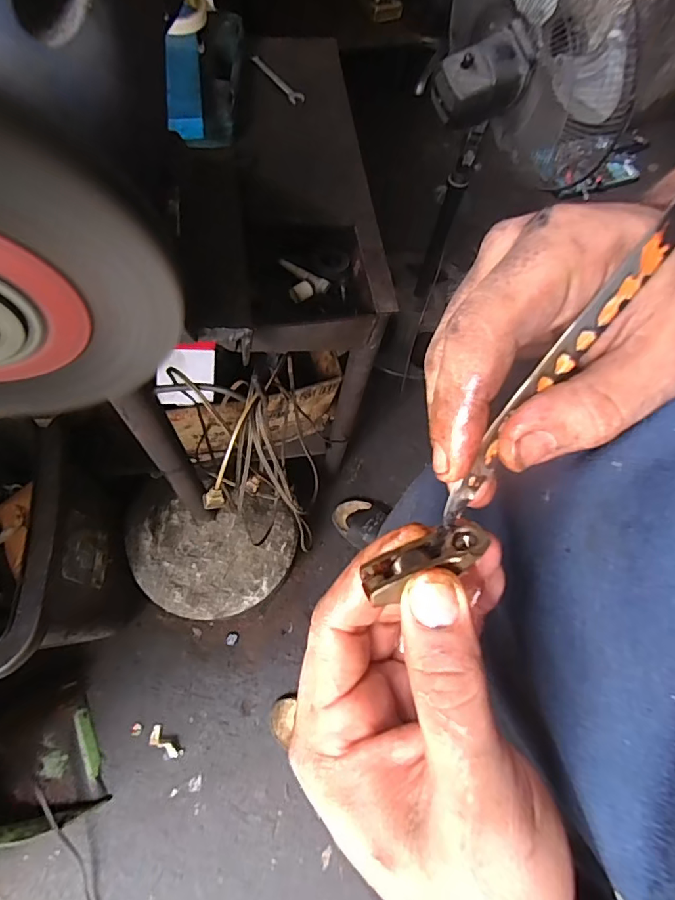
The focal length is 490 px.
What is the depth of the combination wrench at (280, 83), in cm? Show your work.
Edge pixels: (250, 58), (303, 103)
True size across the line of sight ≈ 12.2 cm
Size in the image = √((303 − 250)² + (103 − 58)²) = 70 px
Distance from the camera = focal length × true size ÷ size in the image = 490 × 12.2 ÷ 70 = 85.4 cm
